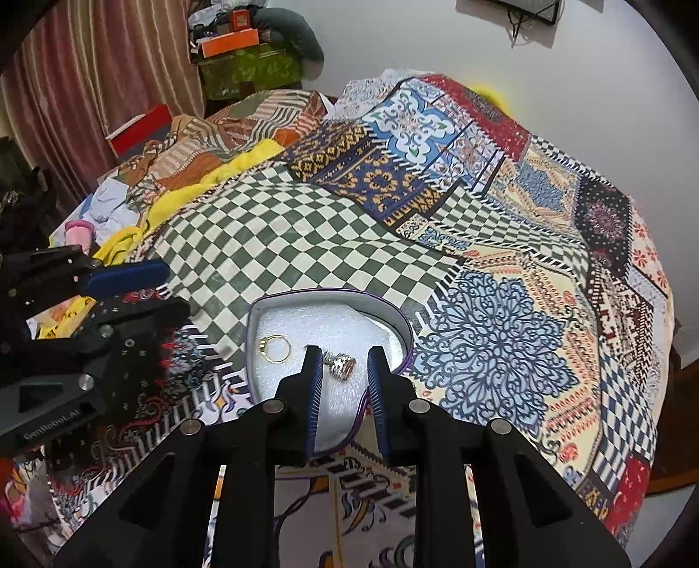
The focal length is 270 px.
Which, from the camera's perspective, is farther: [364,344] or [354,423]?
[364,344]

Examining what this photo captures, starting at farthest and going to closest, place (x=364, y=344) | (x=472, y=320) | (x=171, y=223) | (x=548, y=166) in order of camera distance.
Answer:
(x=548, y=166) > (x=171, y=223) > (x=472, y=320) > (x=364, y=344)

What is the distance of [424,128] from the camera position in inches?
13.45

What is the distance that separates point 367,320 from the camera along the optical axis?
0.539 feet

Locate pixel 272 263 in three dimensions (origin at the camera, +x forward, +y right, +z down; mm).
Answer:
(214, -55, -21)

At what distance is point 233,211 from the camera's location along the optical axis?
23.6cm

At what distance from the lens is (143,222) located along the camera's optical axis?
47.3 centimetres

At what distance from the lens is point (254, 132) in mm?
712

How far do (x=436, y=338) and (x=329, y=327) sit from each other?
7.4 cm

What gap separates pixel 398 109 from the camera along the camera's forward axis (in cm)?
33.0

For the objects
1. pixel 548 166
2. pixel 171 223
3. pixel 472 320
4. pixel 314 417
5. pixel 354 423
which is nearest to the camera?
pixel 314 417

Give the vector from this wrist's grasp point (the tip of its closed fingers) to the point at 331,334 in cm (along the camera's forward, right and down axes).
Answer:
(3.2, -0.7, -0.9)

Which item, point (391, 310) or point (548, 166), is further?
point (548, 166)

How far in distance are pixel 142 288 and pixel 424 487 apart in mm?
168

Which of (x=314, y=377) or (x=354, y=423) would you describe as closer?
(x=314, y=377)

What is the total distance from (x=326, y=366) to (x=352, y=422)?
0.124ft

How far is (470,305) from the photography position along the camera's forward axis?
183 mm

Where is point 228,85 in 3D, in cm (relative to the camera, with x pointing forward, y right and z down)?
(104.1, -59.6, -108.1)

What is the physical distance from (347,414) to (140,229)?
0.551 m

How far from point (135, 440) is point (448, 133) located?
1.667 feet

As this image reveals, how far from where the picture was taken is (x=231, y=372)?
175 mm

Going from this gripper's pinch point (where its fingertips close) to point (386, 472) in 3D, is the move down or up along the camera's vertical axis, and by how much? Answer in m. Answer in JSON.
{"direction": "down", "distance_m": 0.068}

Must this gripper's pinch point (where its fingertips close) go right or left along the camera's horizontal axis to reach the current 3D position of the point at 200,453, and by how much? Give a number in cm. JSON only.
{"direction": "left", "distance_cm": 3.9}

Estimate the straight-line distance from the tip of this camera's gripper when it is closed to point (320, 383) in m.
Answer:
0.025

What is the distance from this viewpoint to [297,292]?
16.8 centimetres

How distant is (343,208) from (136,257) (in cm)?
25.2

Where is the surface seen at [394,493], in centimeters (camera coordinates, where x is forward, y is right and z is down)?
(11.2, 2.9, 10.9)
